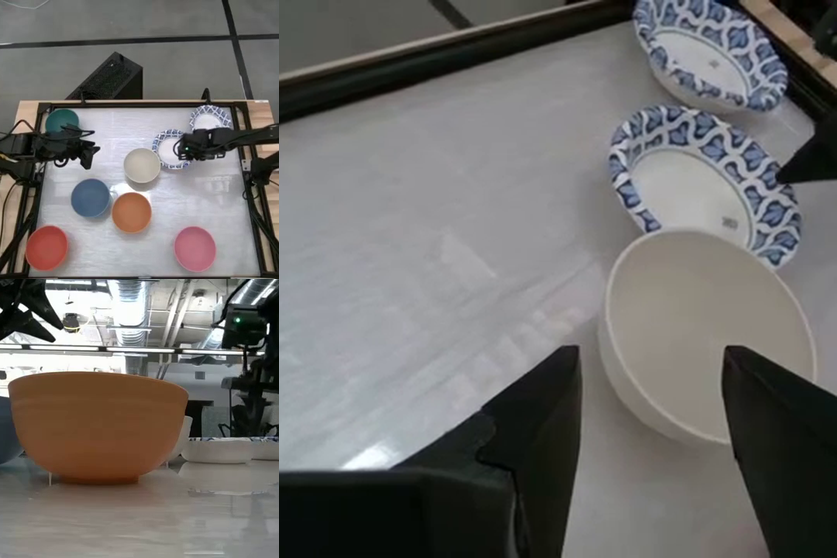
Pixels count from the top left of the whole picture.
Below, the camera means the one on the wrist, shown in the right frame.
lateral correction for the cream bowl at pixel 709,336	right
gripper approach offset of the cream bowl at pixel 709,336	0.28 m
